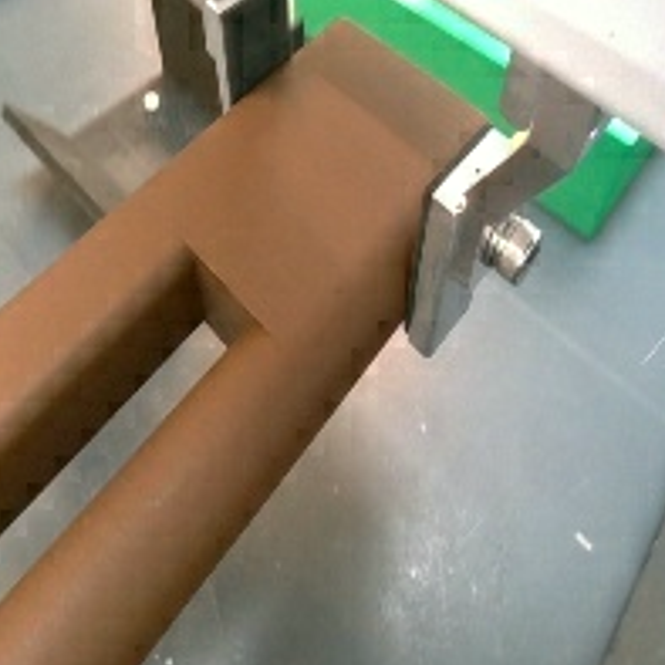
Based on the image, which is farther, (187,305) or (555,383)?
(555,383)

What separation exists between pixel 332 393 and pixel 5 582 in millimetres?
161

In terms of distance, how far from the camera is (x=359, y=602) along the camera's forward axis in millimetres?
195

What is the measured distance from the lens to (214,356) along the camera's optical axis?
0.24 m

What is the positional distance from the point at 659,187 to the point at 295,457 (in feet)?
0.96

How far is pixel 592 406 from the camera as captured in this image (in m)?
0.24

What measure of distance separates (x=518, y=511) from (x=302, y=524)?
87 millimetres

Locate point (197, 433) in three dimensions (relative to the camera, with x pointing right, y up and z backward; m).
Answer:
(-0.025, -0.014, -0.097)

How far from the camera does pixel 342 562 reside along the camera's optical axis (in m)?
0.20

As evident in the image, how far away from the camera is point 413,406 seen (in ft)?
0.77

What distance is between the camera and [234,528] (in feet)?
0.33

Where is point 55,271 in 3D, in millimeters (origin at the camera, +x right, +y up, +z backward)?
(-60, 10, -112)

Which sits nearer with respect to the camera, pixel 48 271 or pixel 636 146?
pixel 48 271

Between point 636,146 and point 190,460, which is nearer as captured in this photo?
point 190,460

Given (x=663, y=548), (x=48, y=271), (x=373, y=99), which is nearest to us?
(x=48, y=271)

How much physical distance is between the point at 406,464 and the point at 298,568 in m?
0.06

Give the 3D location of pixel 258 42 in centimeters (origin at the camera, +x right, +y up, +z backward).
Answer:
(-1.9, 5.6, -13.3)

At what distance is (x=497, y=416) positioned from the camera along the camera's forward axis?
23.4 centimetres

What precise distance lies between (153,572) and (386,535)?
0.428ft

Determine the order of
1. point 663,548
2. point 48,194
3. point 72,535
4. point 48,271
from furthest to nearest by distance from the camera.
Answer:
point 48,194 → point 663,548 → point 48,271 → point 72,535

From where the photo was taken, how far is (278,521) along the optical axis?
0.21 metres

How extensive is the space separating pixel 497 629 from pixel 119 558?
0.15 meters

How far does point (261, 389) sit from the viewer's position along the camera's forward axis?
0.10m
